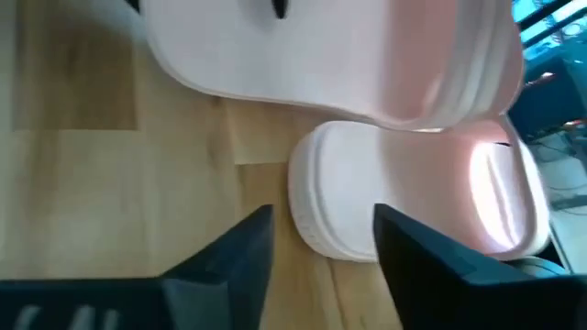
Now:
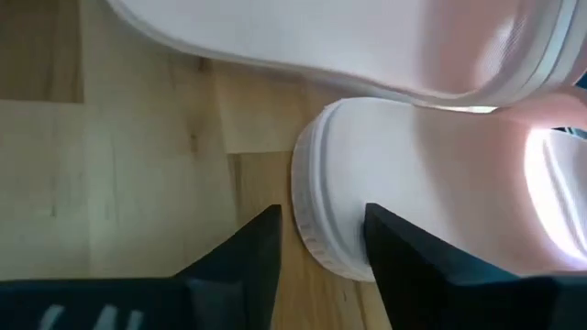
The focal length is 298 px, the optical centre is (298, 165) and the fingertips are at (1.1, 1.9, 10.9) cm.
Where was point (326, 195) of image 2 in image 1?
[319, 195]
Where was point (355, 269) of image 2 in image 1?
[338, 248]
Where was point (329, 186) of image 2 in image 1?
[321, 188]
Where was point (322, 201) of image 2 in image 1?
[315, 199]
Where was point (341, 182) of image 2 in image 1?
[329, 185]
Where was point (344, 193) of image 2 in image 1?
[331, 194]
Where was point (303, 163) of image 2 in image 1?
[300, 171]
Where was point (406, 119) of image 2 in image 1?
[374, 138]
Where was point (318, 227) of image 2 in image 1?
[312, 218]
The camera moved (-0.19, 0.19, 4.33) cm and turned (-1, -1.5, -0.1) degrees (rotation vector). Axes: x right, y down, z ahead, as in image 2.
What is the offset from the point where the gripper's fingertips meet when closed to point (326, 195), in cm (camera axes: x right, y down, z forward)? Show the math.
Same point in image 1: (319, 195)
Lens distortion: too large to triangulate
Depth by eye ≈ 10.8 cm
Right of the camera = (x − centre x) × depth ÷ focal length = (326 − 298) × 10.8 ÷ 298 = 1.0 cm
Down from the camera = (y − centre y) × depth ÷ focal length = (195 − 165) × 10.8 ÷ 298 = 1.1 cm
From the fingertips = (right, down, depth) − fingertips = (1.0, 1.1, 10.8) − (1.1, 1.9, 10.9) = (-0.1, -0.8, -0.1) cm
Between the fingers? yes
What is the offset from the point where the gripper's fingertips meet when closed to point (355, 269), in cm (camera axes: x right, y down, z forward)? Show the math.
Same point in image 1: (338, 248)
Lens distortion: small
Corrected for the turn = (338, 248) rotated by (1, 1.5, 0.1) degrees = (346, 243)
Disparity in y = 243 − 269 = -26 px
Pixels from centre = 243 − 165 = 78 px
Depth = (focal length × move down − pixels from centre × move ahead) ÷ disparity = (298 × 0.19 − 78 × 4.33) ÷ (-26) = (56.62 − 337.74) ÷ (-26) = -281.12 ÷ (-26) = 10.8 cm
Right of the camera = (x − centre x) × depth ÷ focal length = (355 − 298) × 10.8 ÷ 298 = 2.1 cm
Down from the camera = (y − centre y) × depth ÷ focal length = (269 − 165) × 10.8 ÷ 298 = 3.8 cm
From the fingertips = (right, down, depth) − fingertips = (2.1, 3.8, 10.8) − (1.1, 1.9, 10.9) = (1.0, 1.9, -0.1) cm
Between the fingers? maybe
